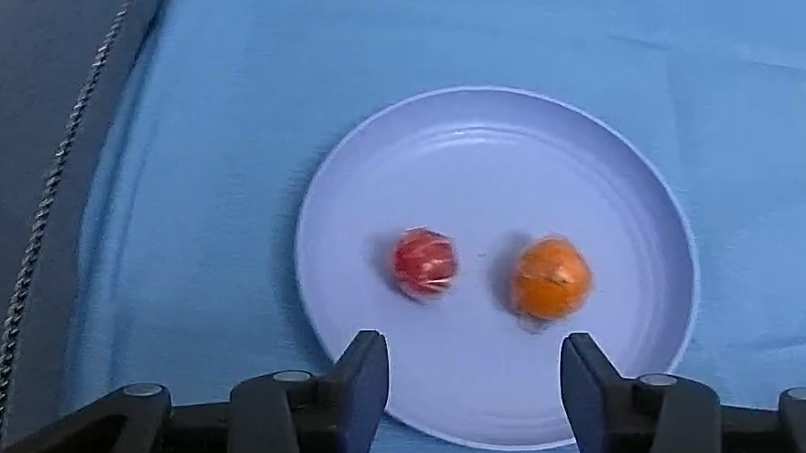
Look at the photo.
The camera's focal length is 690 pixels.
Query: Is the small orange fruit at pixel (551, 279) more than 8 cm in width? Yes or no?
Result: no
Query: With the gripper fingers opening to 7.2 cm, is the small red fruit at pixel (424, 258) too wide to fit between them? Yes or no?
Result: no
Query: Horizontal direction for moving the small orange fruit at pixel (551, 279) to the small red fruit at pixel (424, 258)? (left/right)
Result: left
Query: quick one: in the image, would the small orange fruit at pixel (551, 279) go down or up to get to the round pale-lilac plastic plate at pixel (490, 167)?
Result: up
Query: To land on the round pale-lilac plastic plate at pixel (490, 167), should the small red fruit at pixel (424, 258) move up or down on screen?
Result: up
